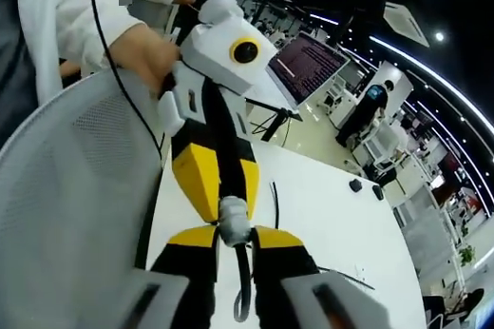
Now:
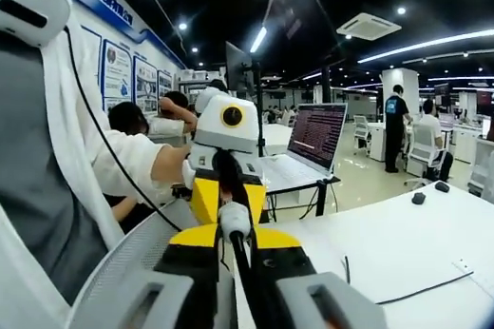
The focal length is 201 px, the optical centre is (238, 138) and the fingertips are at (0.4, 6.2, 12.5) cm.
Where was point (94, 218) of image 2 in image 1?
[35, 65]
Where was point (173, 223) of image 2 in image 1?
[125, 90]
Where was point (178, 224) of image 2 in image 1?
[129, 93]
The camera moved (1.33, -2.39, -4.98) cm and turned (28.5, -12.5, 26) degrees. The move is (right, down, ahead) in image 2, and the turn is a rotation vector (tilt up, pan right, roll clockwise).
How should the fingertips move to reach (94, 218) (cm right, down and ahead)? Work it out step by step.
In image 1: (35, 65)
Lens distortion: too large to triangulate
Estimated depth ~ 20.2 cm
Right of the camera ~ -19.3 cm
Down from the camera ~ 10.6 cm
Offset = (right, down, depth) - fingertips = (-19.3, 10.6, 20.2) - (0.4, 6.2, 12.5) = (-19.7, 4.4, 7.7) cm
Would the fingertips close on that exact spot? no
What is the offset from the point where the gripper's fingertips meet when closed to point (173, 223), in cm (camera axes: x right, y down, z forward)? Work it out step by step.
In image 1: (125, 90)
Lens distortion: too large to triangulate
Estimated depth ~ 30.5 cm
Right of the camera ~ -11.0 cm
Down from the camera ~ 14.4 cm
Offset = (right, down, depth) - fingertips = (-11.0, 14.4, 30.5) - (0.4, 6.2, 12.5) = (-11.4, 8.2, 18.0) cm
Would the fingertips close on that exact spot? no
